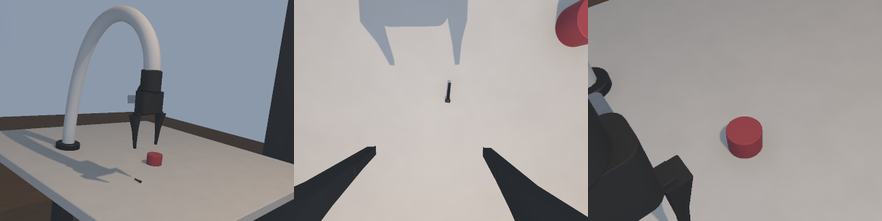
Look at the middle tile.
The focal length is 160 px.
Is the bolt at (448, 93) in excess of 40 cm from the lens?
no
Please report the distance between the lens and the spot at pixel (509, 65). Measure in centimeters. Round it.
22 cm
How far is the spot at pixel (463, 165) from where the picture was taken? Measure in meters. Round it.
0.25 m
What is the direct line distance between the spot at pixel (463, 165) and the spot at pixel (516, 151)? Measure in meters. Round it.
0.08 m
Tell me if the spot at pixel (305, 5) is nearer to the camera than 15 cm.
no
